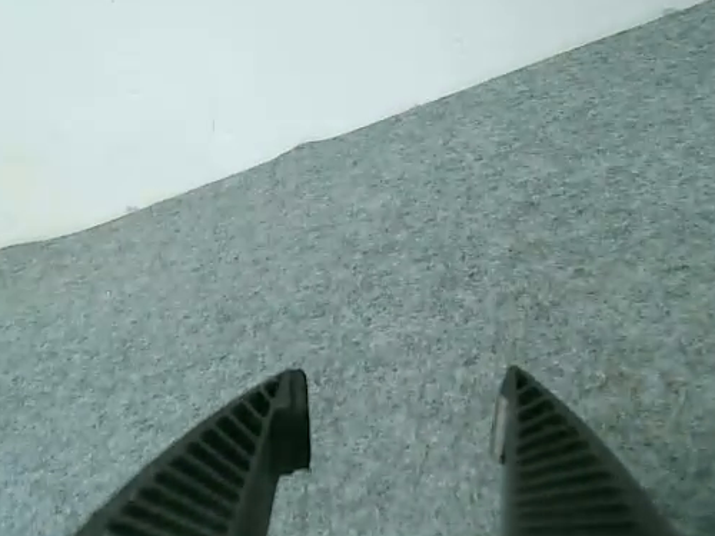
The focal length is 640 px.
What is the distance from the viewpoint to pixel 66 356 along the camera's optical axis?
1.595 feet

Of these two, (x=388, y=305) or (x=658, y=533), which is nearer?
(x=658, y=533)

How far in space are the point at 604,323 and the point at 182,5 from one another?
0.386 metres

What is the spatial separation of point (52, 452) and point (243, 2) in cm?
35.4

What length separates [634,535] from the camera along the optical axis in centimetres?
8.3

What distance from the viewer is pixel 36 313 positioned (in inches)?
21.38

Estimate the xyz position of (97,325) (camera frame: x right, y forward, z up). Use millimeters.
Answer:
(-203, 502, -45)

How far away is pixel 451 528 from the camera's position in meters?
0.294

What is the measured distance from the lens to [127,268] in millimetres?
547

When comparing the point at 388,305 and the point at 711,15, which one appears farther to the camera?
the point at 711,15

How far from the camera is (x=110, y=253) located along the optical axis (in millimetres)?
572

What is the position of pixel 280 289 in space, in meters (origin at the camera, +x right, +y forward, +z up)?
(-0.054, 0.457, -0.015)

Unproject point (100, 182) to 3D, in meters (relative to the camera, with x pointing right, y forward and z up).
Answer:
(-0.238, 0.597, 0.079)

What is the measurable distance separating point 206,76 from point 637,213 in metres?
0.350

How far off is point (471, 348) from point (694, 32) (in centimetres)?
33.7

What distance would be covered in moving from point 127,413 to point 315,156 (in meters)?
0.271

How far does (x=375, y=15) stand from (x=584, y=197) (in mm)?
224

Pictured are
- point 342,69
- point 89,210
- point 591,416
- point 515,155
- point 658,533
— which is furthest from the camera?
point 89,210

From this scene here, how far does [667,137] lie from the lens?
43.8 cm

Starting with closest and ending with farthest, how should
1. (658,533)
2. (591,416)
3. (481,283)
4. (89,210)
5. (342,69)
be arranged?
(658,533), (591,416), (481,283), (342,69), (89,210)

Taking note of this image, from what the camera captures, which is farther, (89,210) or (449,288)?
(89,210)

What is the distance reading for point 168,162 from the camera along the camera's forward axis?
588 millimetres

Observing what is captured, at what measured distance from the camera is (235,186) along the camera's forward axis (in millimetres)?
583
